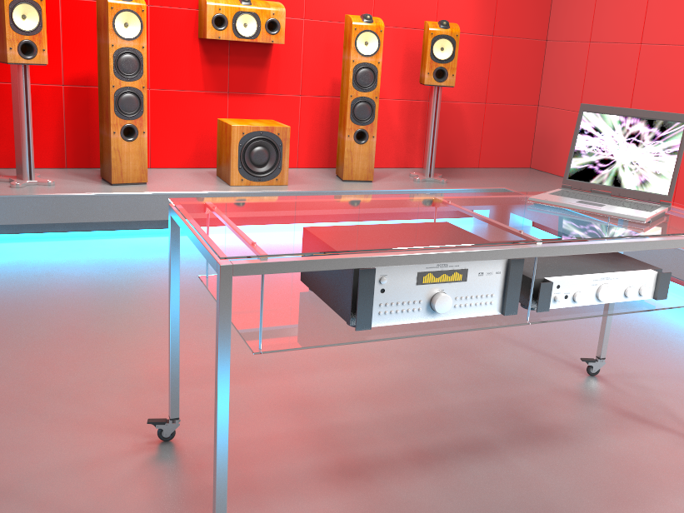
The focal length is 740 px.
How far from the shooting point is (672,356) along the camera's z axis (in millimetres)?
2903

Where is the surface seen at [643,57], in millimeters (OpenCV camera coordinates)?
(1987, -1309, 4785)

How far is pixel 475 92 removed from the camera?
219 inches

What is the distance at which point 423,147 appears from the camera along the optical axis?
5523 mm

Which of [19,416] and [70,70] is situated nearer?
[19,416]

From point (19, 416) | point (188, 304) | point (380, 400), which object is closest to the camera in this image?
point (19, 416)

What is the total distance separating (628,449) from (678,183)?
290 centimetres

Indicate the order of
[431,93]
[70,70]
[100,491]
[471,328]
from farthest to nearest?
[431,93], [70,70], [100,491], [471,328]

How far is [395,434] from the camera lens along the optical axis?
7.18 ft

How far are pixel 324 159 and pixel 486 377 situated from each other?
9.62 ft

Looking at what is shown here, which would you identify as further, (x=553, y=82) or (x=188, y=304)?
(x=553, y=82)

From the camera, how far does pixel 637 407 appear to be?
245 centimetres

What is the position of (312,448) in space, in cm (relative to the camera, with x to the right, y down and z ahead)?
(-8, 54, 209)

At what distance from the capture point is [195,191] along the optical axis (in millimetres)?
4159

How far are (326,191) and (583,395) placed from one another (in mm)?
2320

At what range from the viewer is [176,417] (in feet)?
6.76

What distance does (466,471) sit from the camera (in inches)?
79.3

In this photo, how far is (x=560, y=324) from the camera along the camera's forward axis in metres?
3.18

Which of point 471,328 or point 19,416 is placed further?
point 19,416

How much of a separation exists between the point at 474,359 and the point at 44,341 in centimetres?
156

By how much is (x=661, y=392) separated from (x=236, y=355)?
151 centimetres

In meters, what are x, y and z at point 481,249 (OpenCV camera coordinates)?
(0.32, -0.02, 1.66)

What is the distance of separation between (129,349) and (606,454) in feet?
5.37
